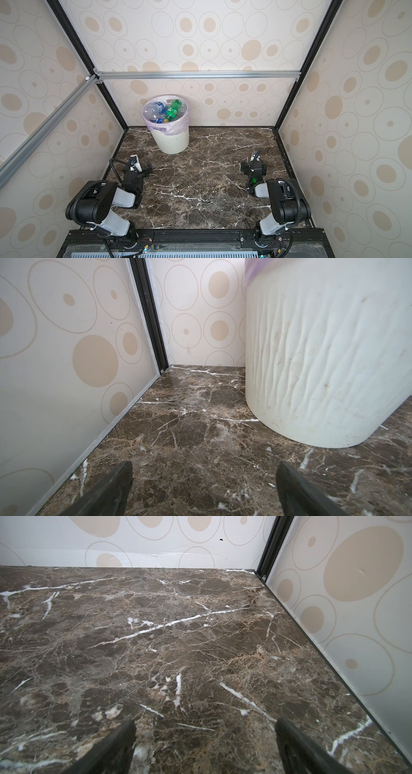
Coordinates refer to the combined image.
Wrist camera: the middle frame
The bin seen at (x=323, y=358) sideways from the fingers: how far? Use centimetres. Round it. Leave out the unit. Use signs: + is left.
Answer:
-13
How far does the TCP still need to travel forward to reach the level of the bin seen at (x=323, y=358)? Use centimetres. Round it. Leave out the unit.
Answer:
9
